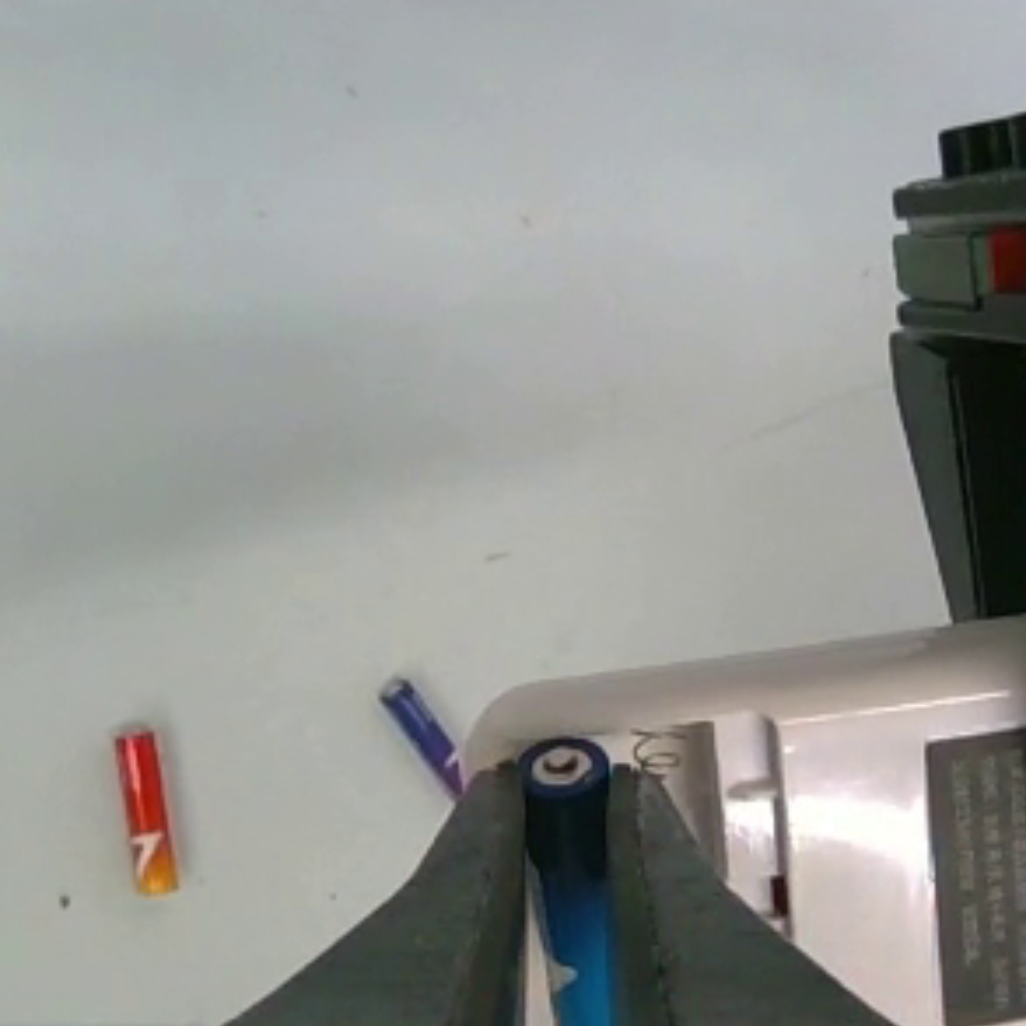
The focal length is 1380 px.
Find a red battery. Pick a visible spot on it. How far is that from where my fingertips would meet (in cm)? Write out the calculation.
Where the fingertips would meet: at (565, 791), depth: about 14.9 cm
Red battery: at (145, 807), depth: about 35.9 cm
Forward = object depth - fingertip depth = 35.9 - 14.9 = 21.0 cm
Right of the fingertips: about -11.2 cm
Down from the fingertips: about 2.8 cm
Straight-line distance = sqrt(forward^2 + right^2 + down^2) = sqrt(21.0^2 + (-11.2)^2 + 2.8^2) = 24.0 cm
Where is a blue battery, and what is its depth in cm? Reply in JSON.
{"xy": [569, 880], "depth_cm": 13.4}
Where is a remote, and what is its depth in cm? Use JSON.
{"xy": [824, 838], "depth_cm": 15.7}
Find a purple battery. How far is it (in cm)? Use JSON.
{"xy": [421, 723], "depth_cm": 41.3}
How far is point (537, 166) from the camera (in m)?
0.461
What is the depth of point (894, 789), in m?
0.157
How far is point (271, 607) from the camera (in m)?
0.391
